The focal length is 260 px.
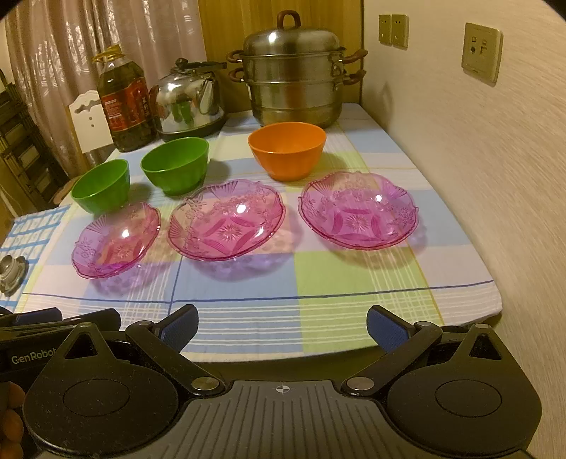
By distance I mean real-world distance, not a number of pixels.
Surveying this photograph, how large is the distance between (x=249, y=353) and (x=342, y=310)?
0.12 m

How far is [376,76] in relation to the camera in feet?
2.13

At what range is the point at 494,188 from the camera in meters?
0.29

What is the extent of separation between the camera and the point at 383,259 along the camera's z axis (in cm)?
35.7

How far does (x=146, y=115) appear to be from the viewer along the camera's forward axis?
683 mm

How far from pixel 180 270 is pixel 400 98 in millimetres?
626

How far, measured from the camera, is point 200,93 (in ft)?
2.03

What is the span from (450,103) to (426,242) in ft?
0.86

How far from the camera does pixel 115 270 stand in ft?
1.15

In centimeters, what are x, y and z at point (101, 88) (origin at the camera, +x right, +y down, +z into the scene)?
(-53.5, -46.1, 54.7)

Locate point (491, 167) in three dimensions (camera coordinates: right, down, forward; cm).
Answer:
(31.3, -11.3, 29.0)

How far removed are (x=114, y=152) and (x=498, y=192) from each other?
103.0cm

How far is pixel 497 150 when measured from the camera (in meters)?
0.27

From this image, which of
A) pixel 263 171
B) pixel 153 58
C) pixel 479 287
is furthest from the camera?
pixel 153 58

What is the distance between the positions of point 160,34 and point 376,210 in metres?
1.76

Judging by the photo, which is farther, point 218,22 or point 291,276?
point 218,22

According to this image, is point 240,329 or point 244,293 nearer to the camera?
point 240,329

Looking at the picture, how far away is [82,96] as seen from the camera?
112.2 cm

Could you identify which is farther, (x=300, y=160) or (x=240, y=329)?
(x=300, y=160)

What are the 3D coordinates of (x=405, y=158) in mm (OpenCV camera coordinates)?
(290, -198, 547)

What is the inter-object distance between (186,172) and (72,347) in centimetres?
46.0

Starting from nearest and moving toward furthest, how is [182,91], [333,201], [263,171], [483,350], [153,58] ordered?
[483,350] → [333,201] → [263,171] → [182,91] → [153,58]

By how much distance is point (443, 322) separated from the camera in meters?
0.28
